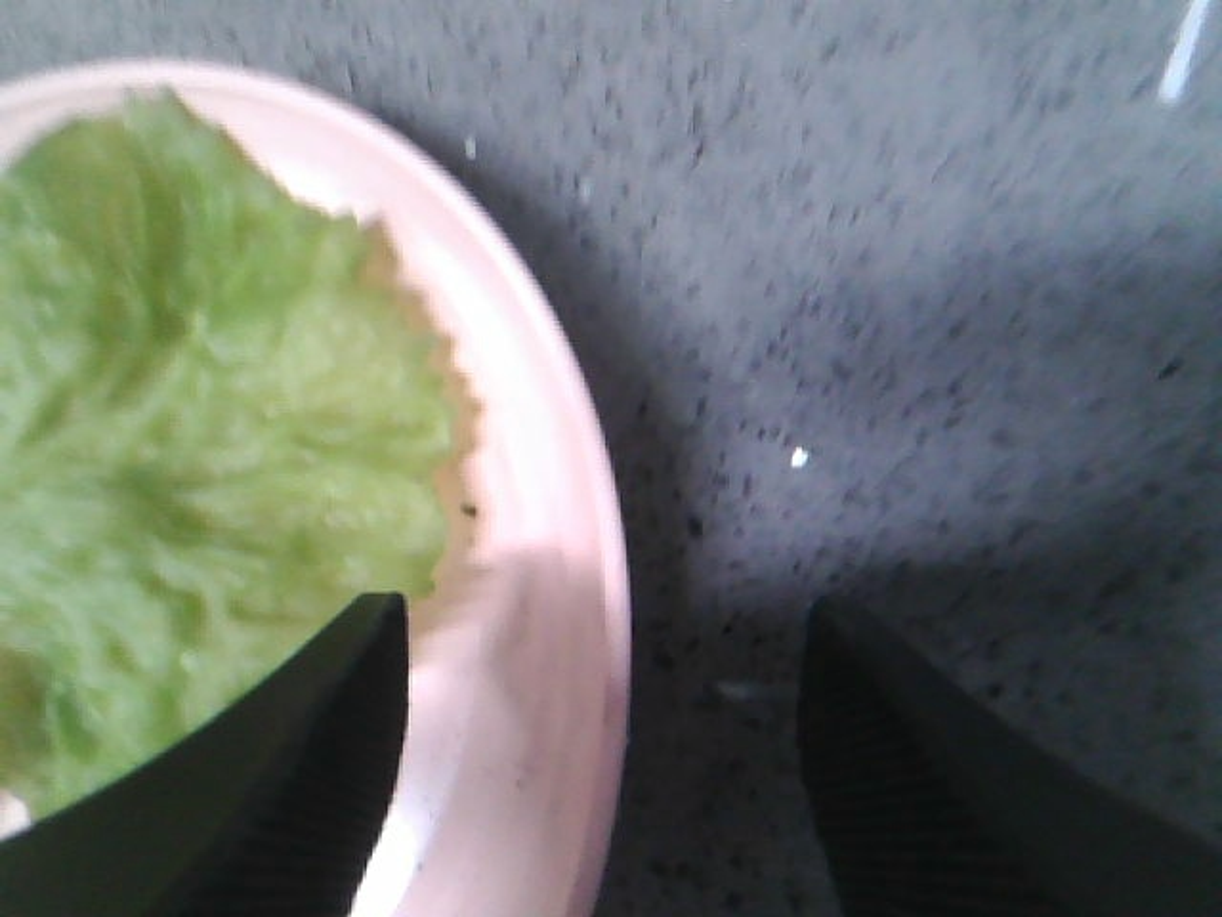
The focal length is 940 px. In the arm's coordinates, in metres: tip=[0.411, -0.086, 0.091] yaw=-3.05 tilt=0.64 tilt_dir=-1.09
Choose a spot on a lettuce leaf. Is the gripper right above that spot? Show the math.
Lettuce leaf: pixel (193, 440)
Spot straight below the gripper: (616, 667)
Error right in the image ≈ -0.073 m
Error up in the image ≈ 0.035 m
Image right, in the arm's axes = (cos(yaw), sin(yaw)) = (cos(-3.05), sin(-3.05)) = (-0.996, -0.091)
Image up, in the arm's axes = (-sin(yaw), cos(yaw)) = (0.091, -0.996)
Move = error right * image right + error up * image up = -0.073 * (-0.996, -0.091) + 0.035 * (0.091, -0.996) = (0.076, -0.028) m
Goal = tip + move = (0.411, -0.086) + (0.076, -0.028) = (0.487, -0.114) m
Length of the move = sqrt(0.076^2 + (-0.028)^2) = 0.081 m
Lined up (within 0.02 m)? 0.081 >= 0.02, so no
